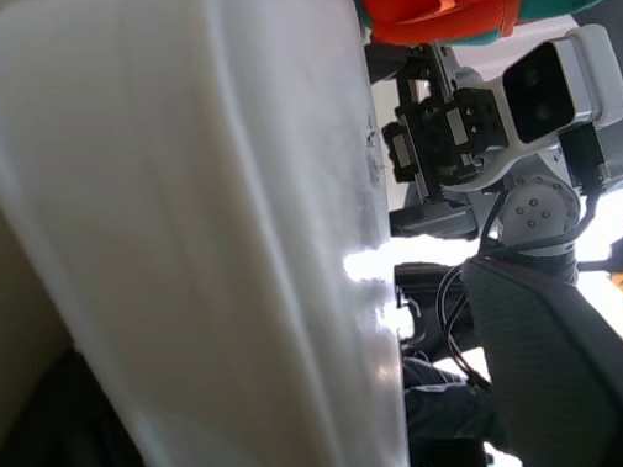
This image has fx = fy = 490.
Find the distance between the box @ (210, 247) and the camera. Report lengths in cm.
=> 5.3 centimetres.
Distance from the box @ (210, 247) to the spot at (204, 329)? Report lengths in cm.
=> 1.0 centimetres.
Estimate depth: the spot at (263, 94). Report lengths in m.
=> 0.057 metres.
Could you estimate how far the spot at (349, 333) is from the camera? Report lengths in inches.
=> 2.5 inches.
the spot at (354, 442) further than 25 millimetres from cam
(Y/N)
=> Y.
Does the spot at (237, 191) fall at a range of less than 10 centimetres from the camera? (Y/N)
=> Y.
